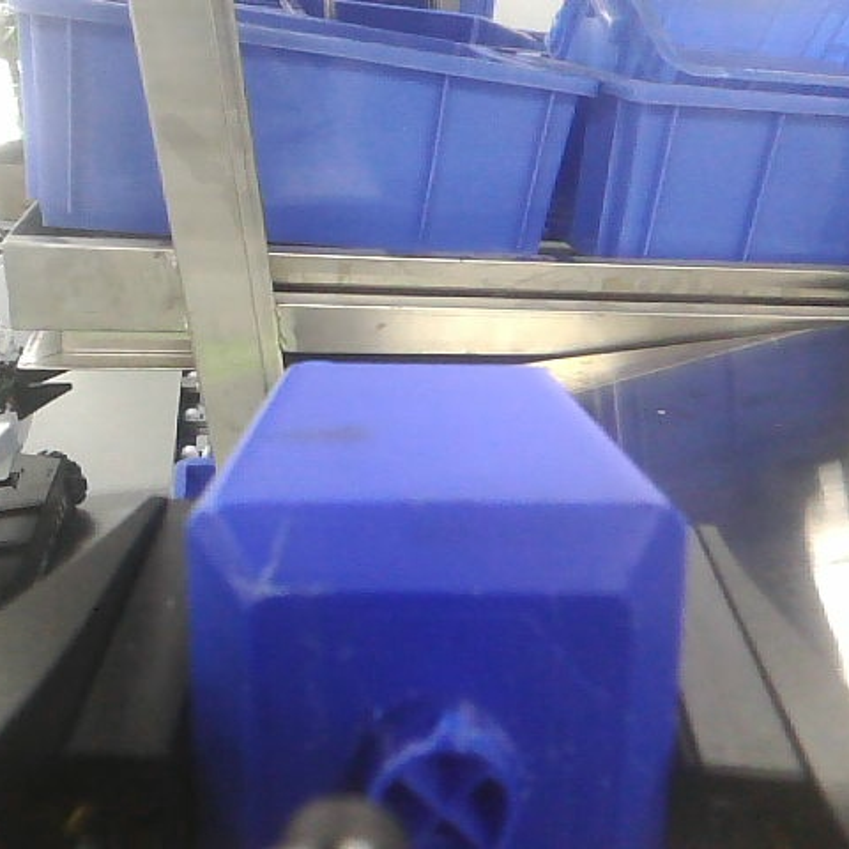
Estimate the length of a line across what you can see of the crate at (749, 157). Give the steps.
True size ≈ 14.0 cm
Edges: (740, 259), (755, 91)
Size in pixels = √((755 − 740)² + (259 − 91)²) = 169 px
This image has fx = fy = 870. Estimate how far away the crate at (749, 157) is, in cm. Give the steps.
Distance from the camera = focal length × true size ÷ size in pixels = 870 × 14.0 ÷ 169 = 72.1 cm
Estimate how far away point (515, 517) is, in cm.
7.2
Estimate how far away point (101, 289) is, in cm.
63.4
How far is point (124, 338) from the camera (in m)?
0.653
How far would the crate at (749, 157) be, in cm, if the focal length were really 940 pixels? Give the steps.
Distance from the camera = focal length × true size ÷ size in pixels = 940 × 14.0 ÷ 169 = 77.9 cm
